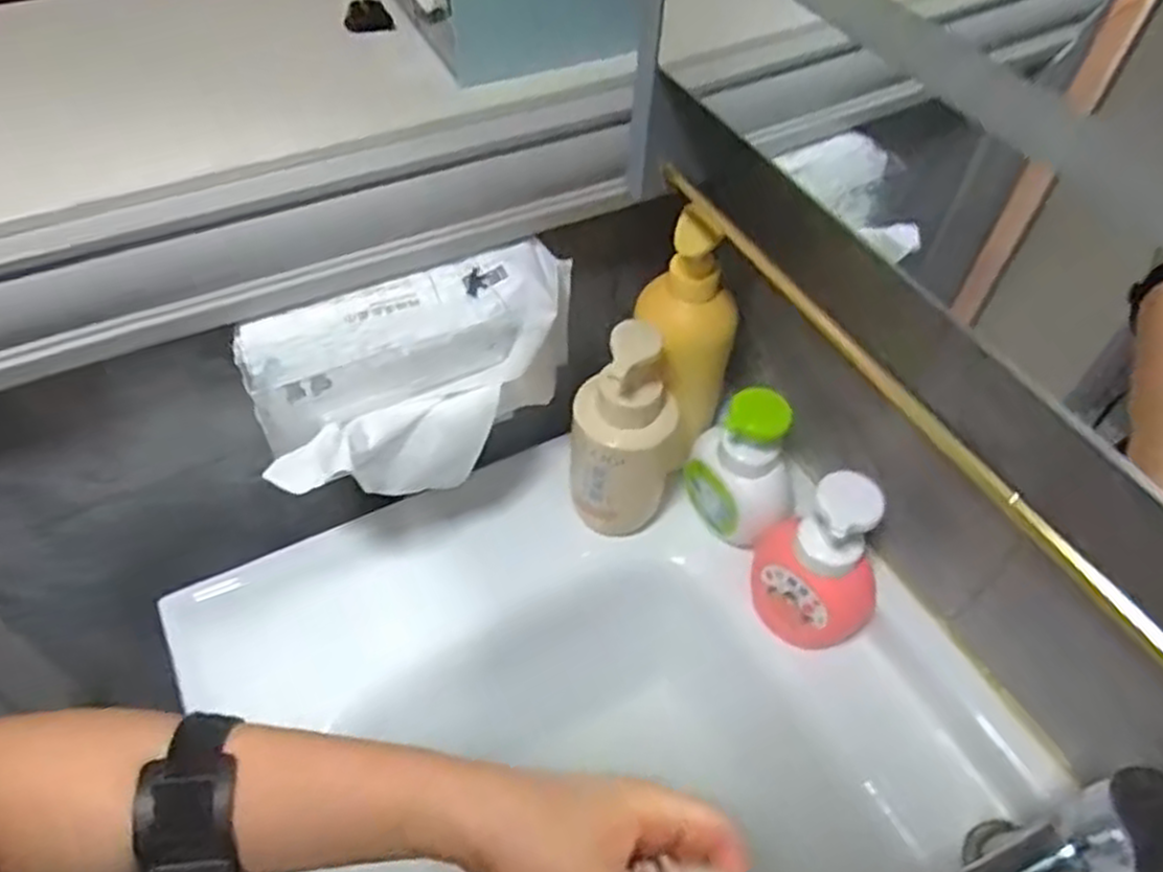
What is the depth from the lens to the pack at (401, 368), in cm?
55.8
